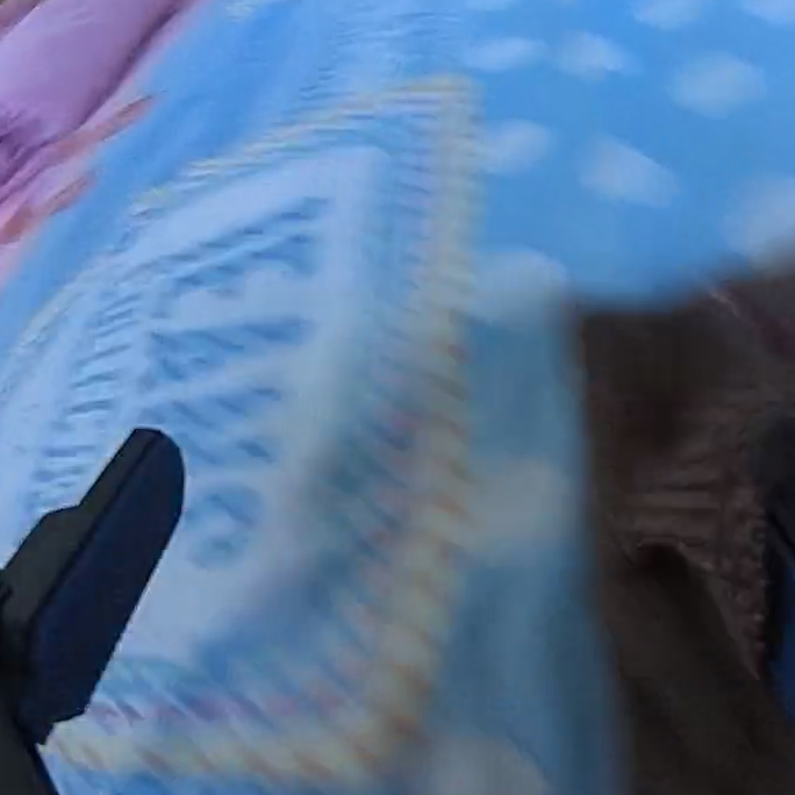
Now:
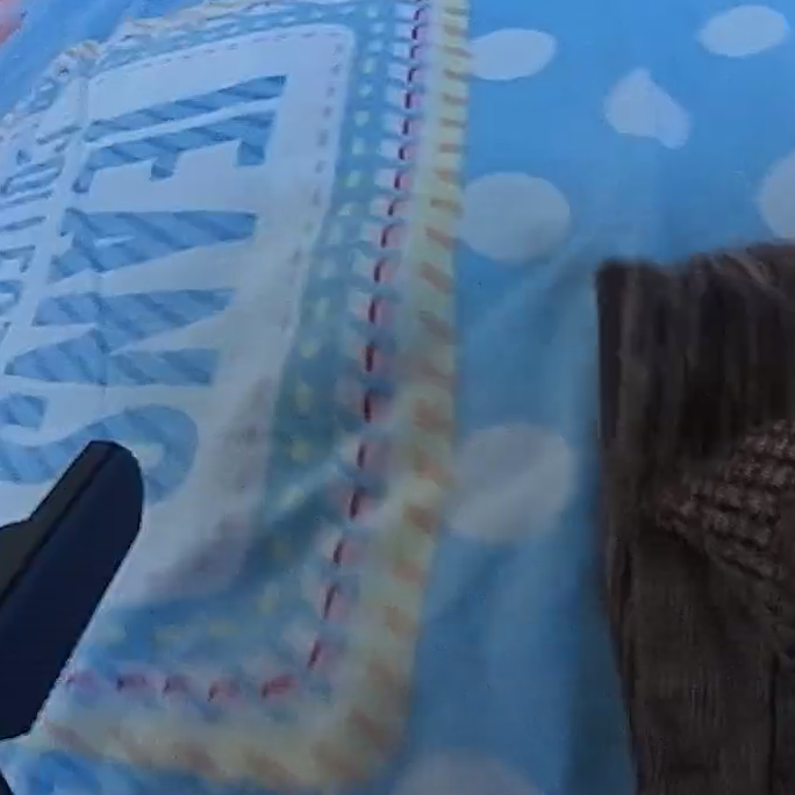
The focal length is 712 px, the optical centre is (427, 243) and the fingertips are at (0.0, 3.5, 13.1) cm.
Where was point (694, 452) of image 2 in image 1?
[653, 461]
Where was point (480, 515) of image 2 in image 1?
[493, 542]
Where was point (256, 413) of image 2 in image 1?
[310, 479]
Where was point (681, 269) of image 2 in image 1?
[656, 308]
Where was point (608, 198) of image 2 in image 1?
[601, 261]
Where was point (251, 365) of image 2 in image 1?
[307, 441]
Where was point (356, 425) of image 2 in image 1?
[391, 480]
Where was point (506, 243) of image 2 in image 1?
[513, 313]
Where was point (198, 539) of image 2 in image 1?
[263, 585]
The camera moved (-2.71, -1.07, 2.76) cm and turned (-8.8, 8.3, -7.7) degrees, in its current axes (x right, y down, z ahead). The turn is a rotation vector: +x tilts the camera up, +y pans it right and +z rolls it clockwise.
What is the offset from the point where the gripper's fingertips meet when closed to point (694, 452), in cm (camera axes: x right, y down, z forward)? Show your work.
Same point in image 1: (653, 461)
Lens distortion: noticeable, but triangulation still works here
With the camera's turn undone = (653, 461) rotated by (8.8, -8.3, 7.7) degrees = (516, 361)
Disparity in x = 516 - 694 = -178 px
Pixels from centre = 516 - 427 = 89 px
Depth = (focal length * move right - pixels from centre * move ahead) / disparity = (712 * (-2.71) - 89 * 2.76) / (-178) = (-1929.52 - 245.64) / (-178) = -2175.16 / (-178) = 12.2 cm
Right of the camera: about 5.0 cm
Down from the camera: about 3.9 cm
From the fingertips = (right, down, depth) - fingertips = (5.0, 3.9, 12.2) - (0.0, 3.5, 13.1) = (5.0, 0.4, -0.9) cm
Would the fingertips close on that exact spot? maybe
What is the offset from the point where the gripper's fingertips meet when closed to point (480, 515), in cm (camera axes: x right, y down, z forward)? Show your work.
Same point in image 1: (493, 542)
Lens distortion: noticeable, but triangulation still works here
With the camera's turn undone = (493, 542) rotated by (8.8, -8.3, 7.7) degrees = (357, 420)
Disparity in x = 357 - 480 = -123 px
Pixels from centre = 357 - 427 = -70 px
Depth = (focal length * move right - pixels from centre * move ahead) / disparity = (712 * (-2.71) - (-70) * 2.76) / (-123) = (-1929.52 - (-193.2)) / (-123) = -1736.32 / (-123) = 14.1 cm
Right of the camera: about 1.1 cm
Down from the camera: about 5.7 cm
From the fingertips = (right, down, depth) - fingertips = (1.1, 5.7, 14.1) - (0.0, 3.5, 13.1) = (1.1, 2.2, 1.0) cm
Would the fingertips close on that exact spot? no
